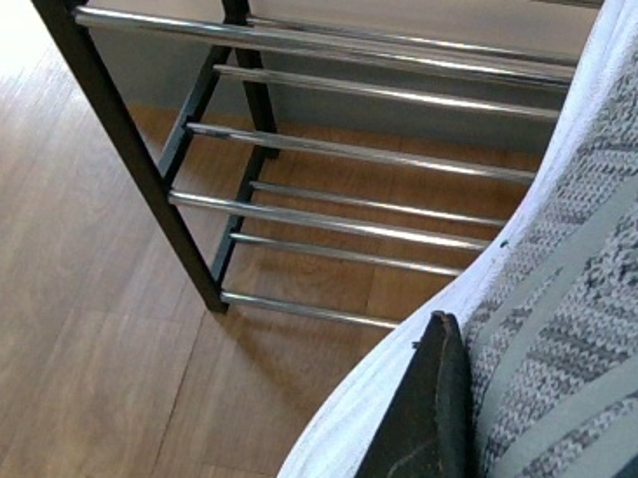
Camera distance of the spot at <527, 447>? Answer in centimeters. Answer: Estimated at 7.1 centimeters.
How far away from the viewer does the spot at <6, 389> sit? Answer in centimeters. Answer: It's about 72.0 centimeters away.
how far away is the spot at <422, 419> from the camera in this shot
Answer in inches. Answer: Looks like 3.0 inches.
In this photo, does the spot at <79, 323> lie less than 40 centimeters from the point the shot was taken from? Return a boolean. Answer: False
